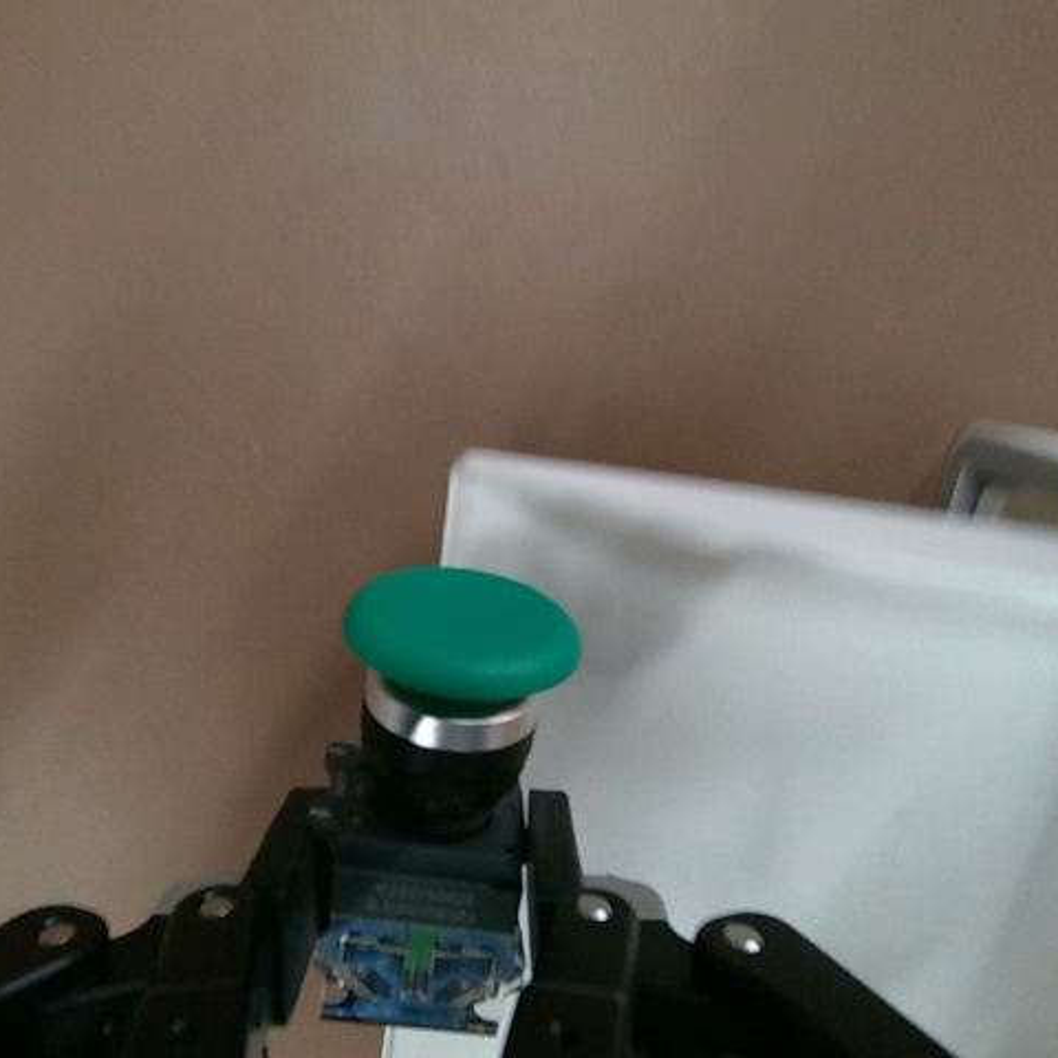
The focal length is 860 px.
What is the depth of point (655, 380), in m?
0.276
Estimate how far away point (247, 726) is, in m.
0.320
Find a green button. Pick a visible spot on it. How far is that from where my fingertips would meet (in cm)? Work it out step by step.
Where the fingertips would meet: pixel (431, 843), depth ~ 16.4 cm
Green button: pixel (466, 640), depth ~ 13.2 cm
Forward = object depth - fingertip depth = 13.2 - 16.4 = -3.2 cm
Right of the fingertips ~ 0.7 cm
Down from the fingertips ~ -4.3 cm
Straight-line distance = sqrt(forward**2 + right**2 + down**2) = sqrt((-3.2)**2 + 0.7**2 + (-4.3)**2) = 5.4 cm
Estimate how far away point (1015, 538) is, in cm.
21.3
